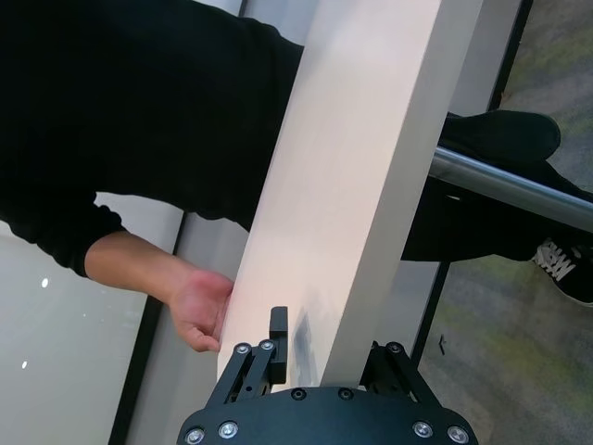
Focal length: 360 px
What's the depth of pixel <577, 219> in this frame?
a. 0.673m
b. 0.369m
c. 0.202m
b. 0.369m
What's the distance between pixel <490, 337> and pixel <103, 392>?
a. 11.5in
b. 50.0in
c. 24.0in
b. 50.0in
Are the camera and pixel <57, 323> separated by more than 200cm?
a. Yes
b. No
b. No
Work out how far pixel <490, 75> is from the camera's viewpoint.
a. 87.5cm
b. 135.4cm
b. 135.4cm
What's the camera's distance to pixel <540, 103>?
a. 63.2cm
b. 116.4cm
b. 116.4cm
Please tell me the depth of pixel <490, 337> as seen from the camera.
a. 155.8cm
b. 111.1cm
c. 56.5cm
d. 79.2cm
b. 111.1cm
